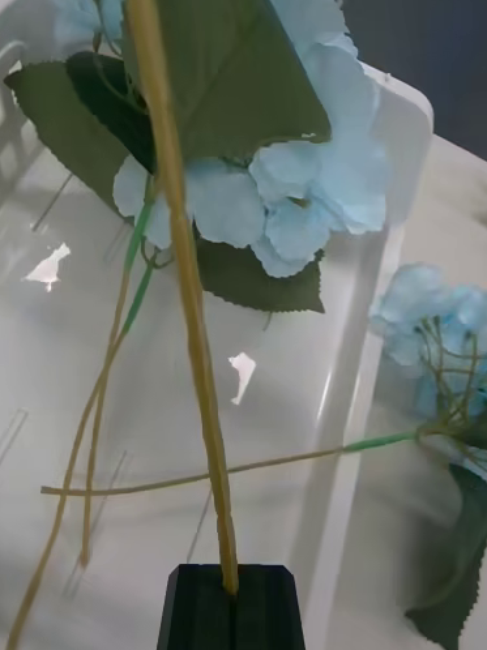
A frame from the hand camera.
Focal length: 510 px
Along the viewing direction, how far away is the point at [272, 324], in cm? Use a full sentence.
The distance between the lens and the point at [272, 324] is 33.9cm.
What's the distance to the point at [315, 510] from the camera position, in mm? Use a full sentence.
The point at [315, 510] appears at a camera distance of 283mm.
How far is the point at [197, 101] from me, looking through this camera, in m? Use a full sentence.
In camera coordinates, the point at [197, 101] has a depth of 0.196m.
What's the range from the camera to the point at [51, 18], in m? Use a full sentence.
From the viewpoint of this photo, the point at [51, 18] is 0.279m away.
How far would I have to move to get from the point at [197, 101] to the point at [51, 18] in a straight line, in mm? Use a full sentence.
The actual distance between the point at [197, 101] and the point at [51, 18] is close to 147mm.
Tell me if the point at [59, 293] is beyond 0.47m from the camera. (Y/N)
N
